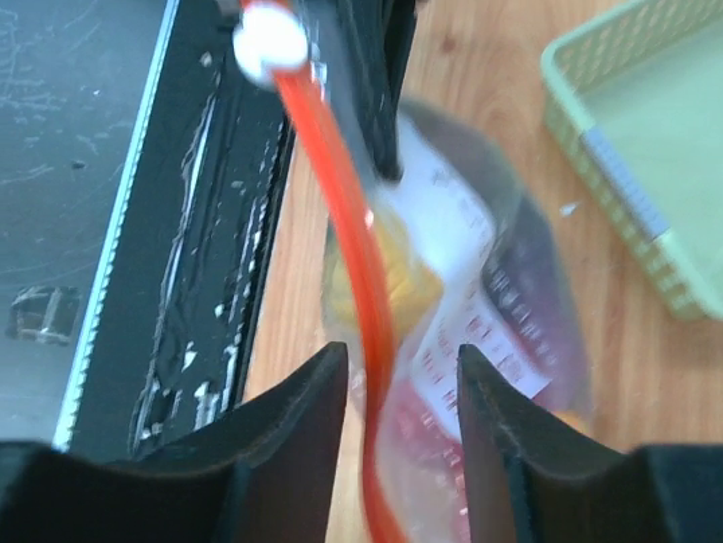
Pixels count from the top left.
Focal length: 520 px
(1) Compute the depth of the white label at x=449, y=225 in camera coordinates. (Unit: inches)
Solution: It's about 6.3 in away.
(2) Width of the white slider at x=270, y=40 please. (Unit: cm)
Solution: I'd estimate 1.8 cm.
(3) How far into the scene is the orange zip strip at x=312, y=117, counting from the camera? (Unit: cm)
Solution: Depth: 12.7 cm.
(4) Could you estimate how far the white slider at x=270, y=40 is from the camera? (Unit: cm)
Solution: Somewhere near 11.9 cm.
